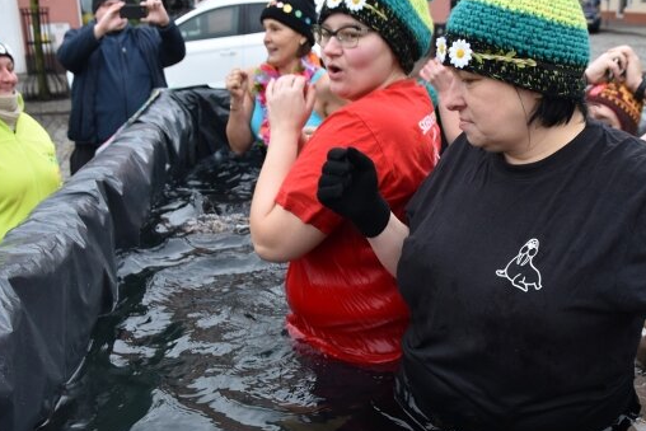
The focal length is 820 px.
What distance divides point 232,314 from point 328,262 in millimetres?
1133

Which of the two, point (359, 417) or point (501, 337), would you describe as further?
point (359, 417)

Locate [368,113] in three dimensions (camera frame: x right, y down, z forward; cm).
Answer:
(13, -28, 230)

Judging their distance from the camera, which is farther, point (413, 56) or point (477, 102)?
point (413, 56)

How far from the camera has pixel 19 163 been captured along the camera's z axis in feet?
13.2

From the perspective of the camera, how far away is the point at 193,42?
41.1 ft

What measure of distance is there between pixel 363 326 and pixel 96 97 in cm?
424

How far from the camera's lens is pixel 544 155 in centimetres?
193

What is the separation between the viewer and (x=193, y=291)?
379 centimetres

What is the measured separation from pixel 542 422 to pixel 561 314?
0.33 metres

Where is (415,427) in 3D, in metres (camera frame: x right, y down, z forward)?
(0.26, 0.60, 2.30)

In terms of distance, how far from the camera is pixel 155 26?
643 centimetres

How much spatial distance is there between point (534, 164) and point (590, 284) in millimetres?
331

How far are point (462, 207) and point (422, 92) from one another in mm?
625

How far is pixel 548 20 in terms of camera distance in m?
1.89

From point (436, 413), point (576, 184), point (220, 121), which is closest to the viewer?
point (576, 184)

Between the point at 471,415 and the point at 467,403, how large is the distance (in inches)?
1.5

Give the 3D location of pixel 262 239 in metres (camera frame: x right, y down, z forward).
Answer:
(-0.17, 0.07, 2.33)

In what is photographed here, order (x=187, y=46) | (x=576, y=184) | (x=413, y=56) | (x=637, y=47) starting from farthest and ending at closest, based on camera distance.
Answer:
(x=637, y=47) > (x=187, y=46) > (x=413, y=56) > (x=576, y=184)

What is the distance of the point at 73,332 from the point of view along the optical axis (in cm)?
305

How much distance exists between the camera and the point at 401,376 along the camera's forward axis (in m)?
2.33

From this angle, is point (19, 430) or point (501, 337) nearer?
point (501, 337)

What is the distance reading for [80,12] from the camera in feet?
66.5
